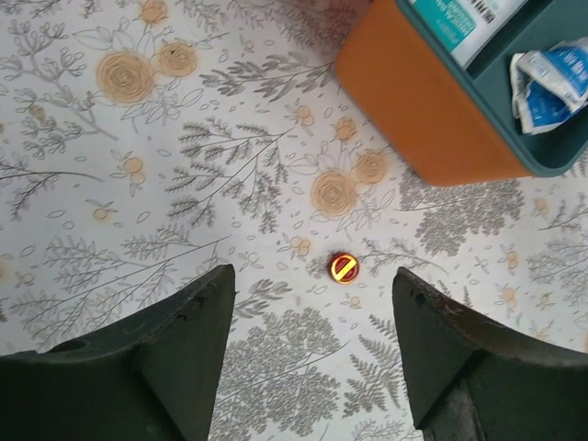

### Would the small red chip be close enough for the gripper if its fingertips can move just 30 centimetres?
yes

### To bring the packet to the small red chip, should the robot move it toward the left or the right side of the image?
left

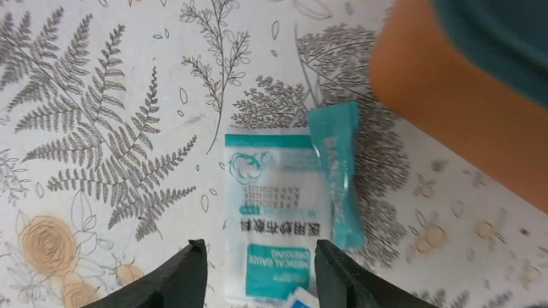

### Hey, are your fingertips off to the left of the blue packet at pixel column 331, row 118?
yes

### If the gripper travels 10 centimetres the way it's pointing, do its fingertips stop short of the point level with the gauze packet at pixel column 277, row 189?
no

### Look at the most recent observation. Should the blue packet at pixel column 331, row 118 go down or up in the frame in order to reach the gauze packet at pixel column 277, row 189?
down

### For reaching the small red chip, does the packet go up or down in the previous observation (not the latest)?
down

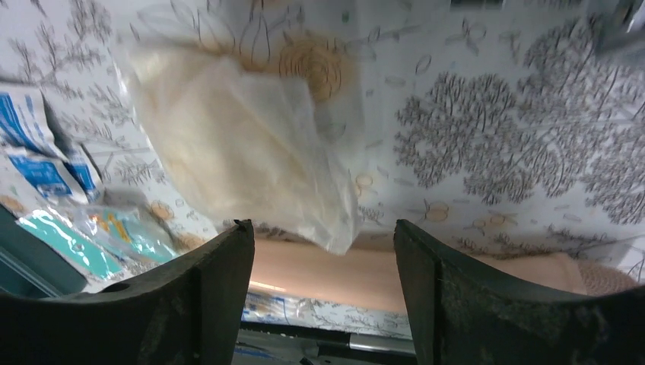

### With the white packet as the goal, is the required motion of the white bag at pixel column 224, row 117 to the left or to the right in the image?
left

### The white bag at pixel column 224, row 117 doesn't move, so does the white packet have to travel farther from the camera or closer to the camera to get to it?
closer

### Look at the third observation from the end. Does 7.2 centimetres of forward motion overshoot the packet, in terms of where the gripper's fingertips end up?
no

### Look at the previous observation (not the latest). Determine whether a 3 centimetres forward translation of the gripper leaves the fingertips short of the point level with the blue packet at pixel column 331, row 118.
yes

